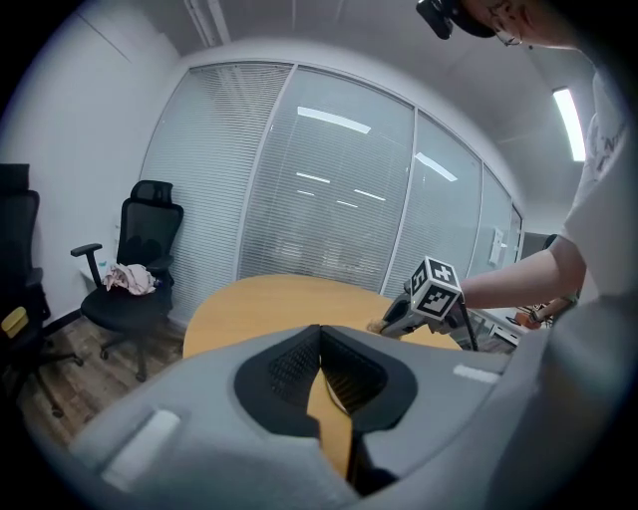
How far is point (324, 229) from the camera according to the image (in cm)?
99.2

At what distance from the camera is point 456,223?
43.78 inches

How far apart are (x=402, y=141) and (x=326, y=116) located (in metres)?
0.620

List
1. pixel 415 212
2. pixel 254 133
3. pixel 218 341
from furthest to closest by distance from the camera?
1. pixel 415 212
2. pixel 254 133
3. pixel 218 341

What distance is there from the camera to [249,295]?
54.1cm

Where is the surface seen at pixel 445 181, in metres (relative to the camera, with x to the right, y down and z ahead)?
(1.130, -0.620, 1.036)

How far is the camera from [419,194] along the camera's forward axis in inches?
40.19

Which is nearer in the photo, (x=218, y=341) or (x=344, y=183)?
(x=218, y=341)

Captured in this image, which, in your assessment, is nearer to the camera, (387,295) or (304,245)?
(304,245)

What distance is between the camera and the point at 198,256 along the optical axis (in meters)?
0.922

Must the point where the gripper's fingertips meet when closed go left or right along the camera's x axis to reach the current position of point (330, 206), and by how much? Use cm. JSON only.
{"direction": "right", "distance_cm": 7.2}

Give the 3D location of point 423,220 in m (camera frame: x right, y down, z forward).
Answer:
(0.844, -0.246, 1.058)

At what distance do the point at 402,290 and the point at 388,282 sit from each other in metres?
0.173

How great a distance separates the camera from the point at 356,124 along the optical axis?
2.929 feet

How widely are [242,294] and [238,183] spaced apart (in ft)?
2.429

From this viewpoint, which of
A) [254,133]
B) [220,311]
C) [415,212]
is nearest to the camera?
[220,311]

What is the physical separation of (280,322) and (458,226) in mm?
1666

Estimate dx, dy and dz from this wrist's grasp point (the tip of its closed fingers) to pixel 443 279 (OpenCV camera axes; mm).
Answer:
(193, -7, 90)

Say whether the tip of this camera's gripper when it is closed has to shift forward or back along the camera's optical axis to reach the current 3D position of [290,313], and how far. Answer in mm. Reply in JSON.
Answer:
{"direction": "forward", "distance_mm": 387}

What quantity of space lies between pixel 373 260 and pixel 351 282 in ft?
0.748

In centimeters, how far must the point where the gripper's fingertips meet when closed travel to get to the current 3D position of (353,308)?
59.2

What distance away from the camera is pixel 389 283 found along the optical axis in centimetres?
110.5

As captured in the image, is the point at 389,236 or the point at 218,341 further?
the point at 389,236

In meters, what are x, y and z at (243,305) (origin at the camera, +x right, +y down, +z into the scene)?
(-0.252, 0.184, 0.462)

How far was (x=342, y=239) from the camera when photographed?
1.015 meters

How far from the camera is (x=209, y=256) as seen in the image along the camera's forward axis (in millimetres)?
932

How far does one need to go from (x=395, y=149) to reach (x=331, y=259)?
0.975m
